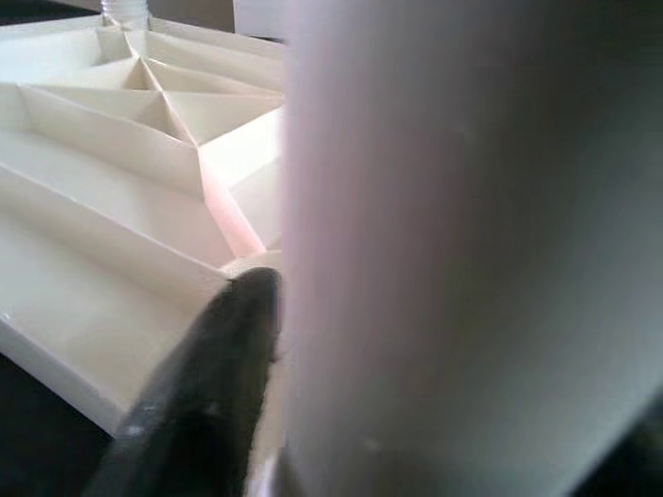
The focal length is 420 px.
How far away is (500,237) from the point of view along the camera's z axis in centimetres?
4.3

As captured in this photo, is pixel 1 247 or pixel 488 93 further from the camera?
pixel 1 247

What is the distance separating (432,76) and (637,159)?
20 mm

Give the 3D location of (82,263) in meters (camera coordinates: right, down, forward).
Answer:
(-0.096, 0.007, 0.161)

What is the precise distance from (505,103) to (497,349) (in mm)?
30

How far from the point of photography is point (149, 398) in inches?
2.48

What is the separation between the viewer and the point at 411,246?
4.6 cm

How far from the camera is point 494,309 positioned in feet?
0.154

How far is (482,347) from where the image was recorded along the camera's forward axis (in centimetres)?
5.1

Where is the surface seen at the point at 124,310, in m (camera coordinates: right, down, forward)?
(-0.070, 0.022, 0.142)

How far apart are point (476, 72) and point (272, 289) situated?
53 mm

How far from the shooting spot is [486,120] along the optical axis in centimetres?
3.8

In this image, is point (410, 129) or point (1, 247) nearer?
point (410, 129)

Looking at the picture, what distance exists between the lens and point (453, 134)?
40 mm

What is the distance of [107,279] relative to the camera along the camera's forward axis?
0.155 metres

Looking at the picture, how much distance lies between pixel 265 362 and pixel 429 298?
0.032 meters

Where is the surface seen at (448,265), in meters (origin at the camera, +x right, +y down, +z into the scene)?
(0.013, 0.002, 0.046)

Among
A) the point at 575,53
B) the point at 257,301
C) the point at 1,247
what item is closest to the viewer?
the point at 575,53

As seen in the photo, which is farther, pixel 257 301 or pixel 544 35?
pixel 257 301

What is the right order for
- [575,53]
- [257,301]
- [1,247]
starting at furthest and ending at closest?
1. [1,247]
2. [257,301]
3. [575,53]

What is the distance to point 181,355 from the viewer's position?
0.068 m
